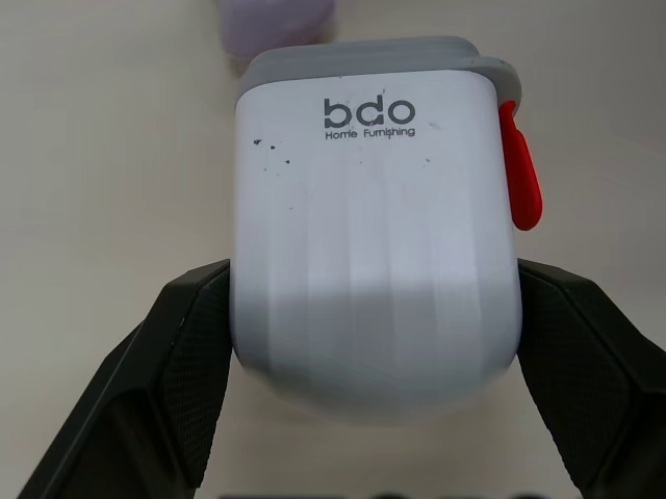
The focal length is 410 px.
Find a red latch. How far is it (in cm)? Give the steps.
Location: (520, 176)
Endpoints: (511, 100), (530, 229)
Apparent size = √((530 - 511)² + (229 - 100)²) = 130 px
Actual size ≈ 3.1 cm
Depth = focal length · actual size / apparent size = 410 · 3.1 / 130 = 9.8 cm
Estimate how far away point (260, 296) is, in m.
0.079
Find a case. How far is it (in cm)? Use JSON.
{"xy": [375, 228], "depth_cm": 8.1}
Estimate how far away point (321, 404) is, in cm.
7.6
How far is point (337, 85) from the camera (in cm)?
8.9
